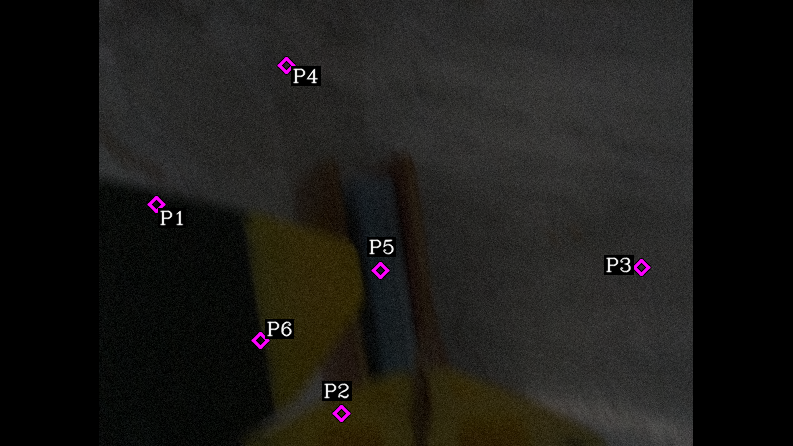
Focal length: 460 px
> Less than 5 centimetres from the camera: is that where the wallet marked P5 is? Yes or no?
no
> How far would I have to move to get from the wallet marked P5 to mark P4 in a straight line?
11.5 centimetres
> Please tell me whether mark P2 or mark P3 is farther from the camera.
mark P3
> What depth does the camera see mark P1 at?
7.2 centimetres
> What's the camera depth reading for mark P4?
19.4 centimetres
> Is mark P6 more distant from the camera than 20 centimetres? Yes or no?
no
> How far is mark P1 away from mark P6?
2.8 centimetres
